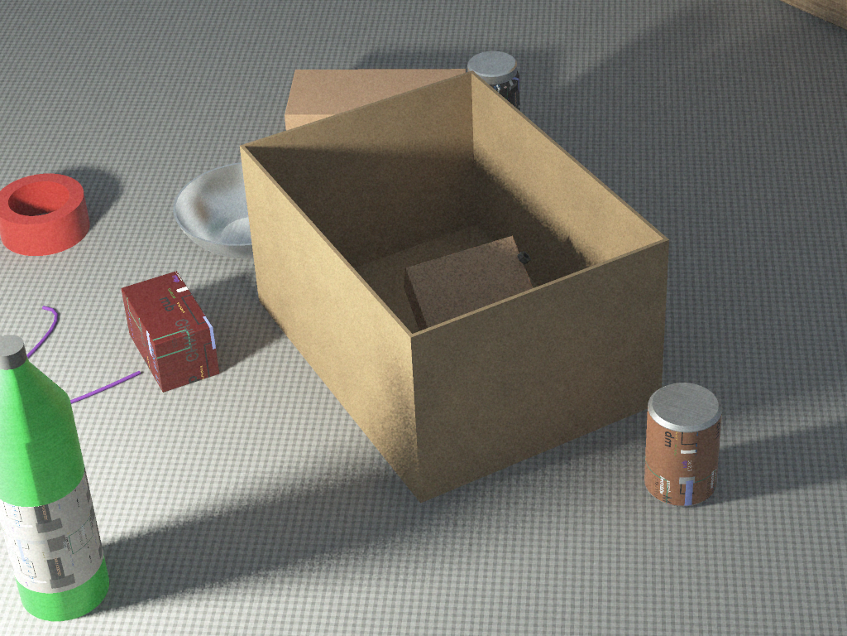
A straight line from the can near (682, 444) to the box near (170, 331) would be 59 cm long.
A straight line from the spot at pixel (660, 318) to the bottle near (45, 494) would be 66 cm long.
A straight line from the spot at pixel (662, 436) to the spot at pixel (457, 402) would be 21 cm long.
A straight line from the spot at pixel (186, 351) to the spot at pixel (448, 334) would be 38 cm long.
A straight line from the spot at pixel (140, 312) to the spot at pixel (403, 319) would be 30 cm long.
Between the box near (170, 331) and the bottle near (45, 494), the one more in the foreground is the bottle.
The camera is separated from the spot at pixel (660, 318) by 189 cm.
